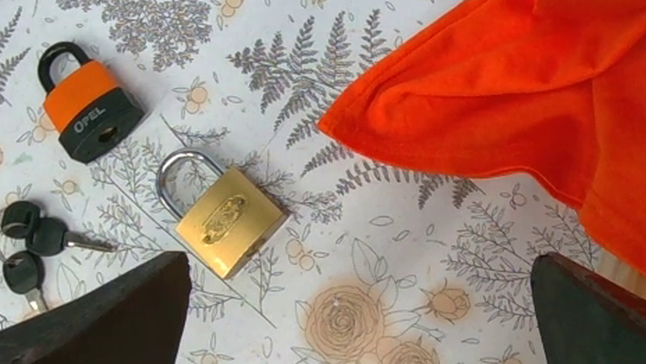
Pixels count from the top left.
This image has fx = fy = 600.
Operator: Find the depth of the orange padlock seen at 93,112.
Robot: 32.8 cm.
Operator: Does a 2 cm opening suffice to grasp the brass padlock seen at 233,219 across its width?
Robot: No.
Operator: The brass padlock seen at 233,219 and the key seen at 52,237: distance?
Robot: 11.3 cm.
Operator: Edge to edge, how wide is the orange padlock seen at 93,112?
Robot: 4.2 cm.
